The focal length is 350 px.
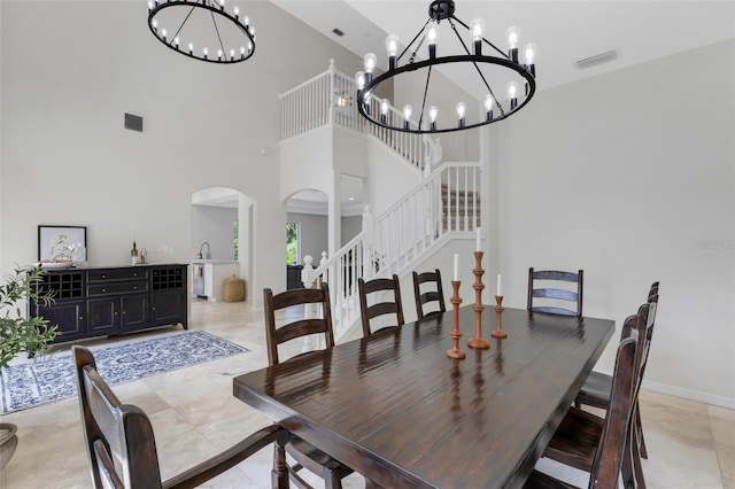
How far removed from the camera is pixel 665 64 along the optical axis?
9.78 ft

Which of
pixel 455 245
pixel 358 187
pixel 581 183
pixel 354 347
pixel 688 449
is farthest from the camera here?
pixel 358 187

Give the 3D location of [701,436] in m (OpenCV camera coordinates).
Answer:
(2.24, 1.29, 2.34)

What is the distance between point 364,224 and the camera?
3926 mm

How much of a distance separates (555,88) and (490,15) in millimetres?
1450

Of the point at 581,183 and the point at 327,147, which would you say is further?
the point at 327,147

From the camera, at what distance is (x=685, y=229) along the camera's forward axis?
292 cm

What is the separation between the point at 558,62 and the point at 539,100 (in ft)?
1.78

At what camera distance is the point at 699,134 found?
112 inches

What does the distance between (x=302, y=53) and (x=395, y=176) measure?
151 inches

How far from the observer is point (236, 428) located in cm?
247

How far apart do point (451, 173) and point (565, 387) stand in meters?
5.14

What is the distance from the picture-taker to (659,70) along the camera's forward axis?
3010 mm

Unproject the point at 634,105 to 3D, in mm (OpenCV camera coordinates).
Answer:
(2407, -1258, 3135)

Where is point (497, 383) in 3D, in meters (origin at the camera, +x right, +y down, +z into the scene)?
(0.51, 0.55, 1.36)

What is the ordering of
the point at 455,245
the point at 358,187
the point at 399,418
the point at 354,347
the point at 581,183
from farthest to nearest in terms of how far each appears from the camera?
the point at 358,187 > the point at 455,245 > the point at 581,183 > the point at 354,347 > the point at 399,418

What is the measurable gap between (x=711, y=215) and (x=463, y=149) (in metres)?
3.88

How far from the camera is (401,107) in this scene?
734cm

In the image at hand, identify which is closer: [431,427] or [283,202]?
[431,427]

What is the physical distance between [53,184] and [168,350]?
105 inches

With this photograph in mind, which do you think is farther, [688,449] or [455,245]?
[455,245]

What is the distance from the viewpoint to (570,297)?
8.82 ft

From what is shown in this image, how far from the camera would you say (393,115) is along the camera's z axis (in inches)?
246
